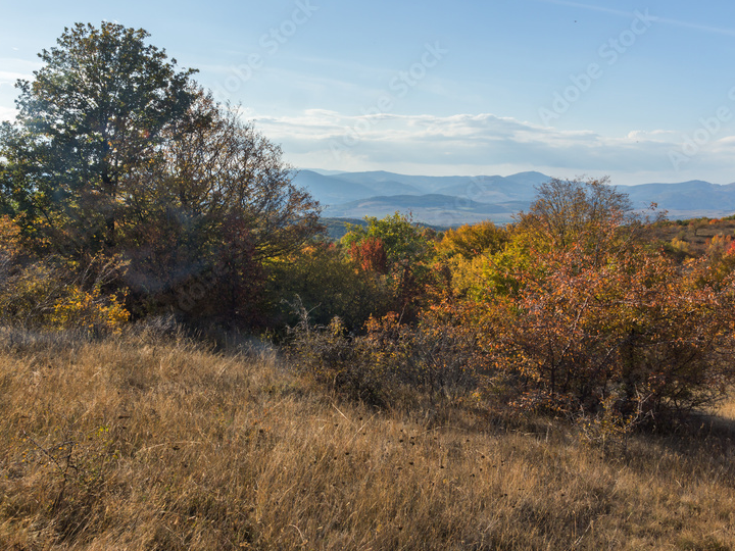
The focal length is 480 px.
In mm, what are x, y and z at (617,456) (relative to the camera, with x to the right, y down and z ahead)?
(3067, 2251, 6456)

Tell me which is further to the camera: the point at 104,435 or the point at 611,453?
the point at 611,453

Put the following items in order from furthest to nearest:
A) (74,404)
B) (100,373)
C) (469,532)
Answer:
(100,373)
(74,404)
(469,532)

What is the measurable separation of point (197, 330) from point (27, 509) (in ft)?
39.6

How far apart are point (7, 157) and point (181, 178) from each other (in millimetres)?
9264

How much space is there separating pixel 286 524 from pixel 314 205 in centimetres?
1814

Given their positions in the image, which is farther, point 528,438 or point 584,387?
point 584,387

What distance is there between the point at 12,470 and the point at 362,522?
2.41m

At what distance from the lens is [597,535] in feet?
13.3

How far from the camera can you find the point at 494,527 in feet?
12.1

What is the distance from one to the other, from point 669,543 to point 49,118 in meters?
24.7

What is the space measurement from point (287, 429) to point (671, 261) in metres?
8.39

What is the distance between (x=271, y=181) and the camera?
19488 millimetres

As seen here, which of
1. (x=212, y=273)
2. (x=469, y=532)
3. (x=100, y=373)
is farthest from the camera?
(x=212, y=273)

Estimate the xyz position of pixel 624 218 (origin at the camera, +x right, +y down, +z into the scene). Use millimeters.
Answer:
(12985, -2941, 26239)

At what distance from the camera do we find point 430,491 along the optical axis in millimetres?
3992

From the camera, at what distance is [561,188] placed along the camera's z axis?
110 feet

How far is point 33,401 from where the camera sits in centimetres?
422

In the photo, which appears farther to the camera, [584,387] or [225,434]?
[584,387]

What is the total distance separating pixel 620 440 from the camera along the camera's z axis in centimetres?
689

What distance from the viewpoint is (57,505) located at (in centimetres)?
286

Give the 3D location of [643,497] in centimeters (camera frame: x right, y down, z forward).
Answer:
(259, 211, 497)

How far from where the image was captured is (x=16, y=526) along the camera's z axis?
8.35 ft
